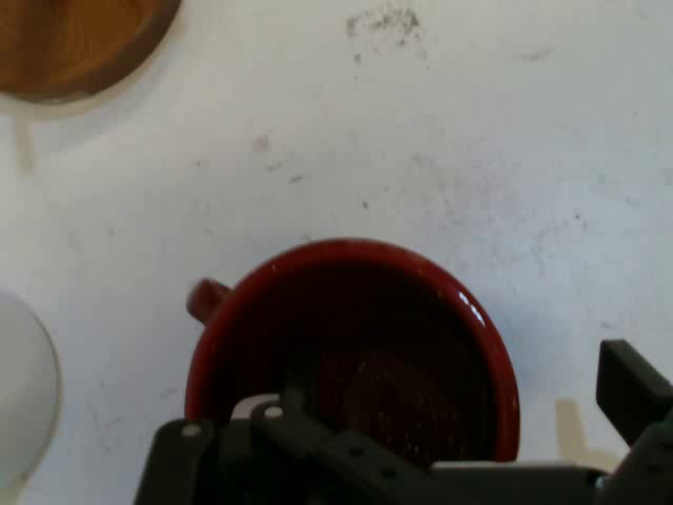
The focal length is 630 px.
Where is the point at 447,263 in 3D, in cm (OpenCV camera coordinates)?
(4.7, 0.5, 27.3)

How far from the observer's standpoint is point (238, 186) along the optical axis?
0.305 meters

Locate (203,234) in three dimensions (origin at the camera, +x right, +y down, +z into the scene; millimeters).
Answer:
(-64, -9, 304)

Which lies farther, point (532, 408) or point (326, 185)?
point (326, 185)

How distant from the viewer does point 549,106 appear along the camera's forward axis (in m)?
0.276

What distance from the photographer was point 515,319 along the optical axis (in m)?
0.261

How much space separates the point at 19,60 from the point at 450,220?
0.781 ft

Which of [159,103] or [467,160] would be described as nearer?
[467,160]

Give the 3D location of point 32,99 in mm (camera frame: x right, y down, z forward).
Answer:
(-161, -81, 339)

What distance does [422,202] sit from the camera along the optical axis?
28.1 centimetres

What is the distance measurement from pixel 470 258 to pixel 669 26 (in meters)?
0.129

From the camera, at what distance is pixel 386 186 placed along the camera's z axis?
286 mm

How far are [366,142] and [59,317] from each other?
6.74 inches

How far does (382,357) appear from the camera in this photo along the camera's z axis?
0.265 meters

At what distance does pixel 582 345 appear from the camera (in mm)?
252

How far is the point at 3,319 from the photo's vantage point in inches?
11.58

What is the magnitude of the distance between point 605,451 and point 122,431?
20.5 cm

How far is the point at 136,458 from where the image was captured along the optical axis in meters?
0.287

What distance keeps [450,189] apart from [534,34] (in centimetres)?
7.9

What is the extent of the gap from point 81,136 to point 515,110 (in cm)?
21.7

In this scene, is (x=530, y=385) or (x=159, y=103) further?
(x=159, y=103)
